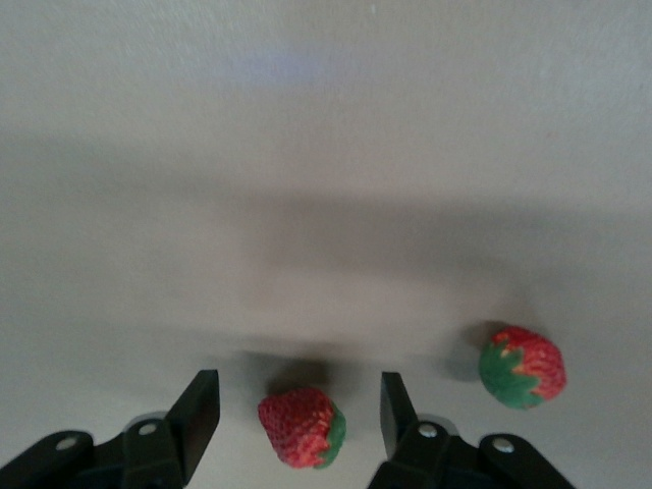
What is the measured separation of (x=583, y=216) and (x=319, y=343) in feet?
0.395

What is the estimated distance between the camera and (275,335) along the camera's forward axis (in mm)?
174

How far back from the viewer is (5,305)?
0.171 m

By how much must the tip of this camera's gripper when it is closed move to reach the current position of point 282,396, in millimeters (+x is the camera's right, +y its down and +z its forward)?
(-9, 6, 9)

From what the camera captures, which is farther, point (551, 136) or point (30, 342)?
point (30, 342)

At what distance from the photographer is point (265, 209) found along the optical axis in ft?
0.513

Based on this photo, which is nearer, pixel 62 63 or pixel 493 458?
pixel 493 458

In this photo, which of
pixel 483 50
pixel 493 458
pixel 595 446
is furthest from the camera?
pixel 595 446

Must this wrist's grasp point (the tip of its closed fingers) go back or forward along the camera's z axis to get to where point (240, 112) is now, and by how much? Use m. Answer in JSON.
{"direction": "back", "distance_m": 0.018}

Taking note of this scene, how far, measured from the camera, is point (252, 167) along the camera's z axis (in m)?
0.152

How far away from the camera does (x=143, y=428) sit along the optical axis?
0.111m

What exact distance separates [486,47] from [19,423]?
26.4cm

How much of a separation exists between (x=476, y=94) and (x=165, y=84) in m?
0.113

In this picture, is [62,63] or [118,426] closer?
[62,63]

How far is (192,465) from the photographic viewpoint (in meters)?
0.125

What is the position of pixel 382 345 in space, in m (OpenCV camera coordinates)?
(0.024, 0.044, 0.175)

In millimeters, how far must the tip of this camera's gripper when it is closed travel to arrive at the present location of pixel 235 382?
37

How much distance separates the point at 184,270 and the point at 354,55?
0.107 metres

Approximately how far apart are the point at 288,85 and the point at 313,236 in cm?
5.8

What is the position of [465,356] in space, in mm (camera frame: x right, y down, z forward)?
(61, 49, 176)

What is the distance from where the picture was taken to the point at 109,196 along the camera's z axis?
156mm

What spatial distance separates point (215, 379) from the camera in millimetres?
155

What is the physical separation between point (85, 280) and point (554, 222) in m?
0.196

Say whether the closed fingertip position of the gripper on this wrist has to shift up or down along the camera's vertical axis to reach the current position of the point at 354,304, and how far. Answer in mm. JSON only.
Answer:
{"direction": "up", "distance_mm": 35}

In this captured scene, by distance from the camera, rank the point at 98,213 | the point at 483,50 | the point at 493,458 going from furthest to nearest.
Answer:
the point at 98,213
the point at 483,50
the point at 493,458

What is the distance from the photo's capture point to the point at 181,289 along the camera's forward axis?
0.168m

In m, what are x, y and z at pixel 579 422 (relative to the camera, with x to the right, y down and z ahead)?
(0.120, 0.084, 0.186)
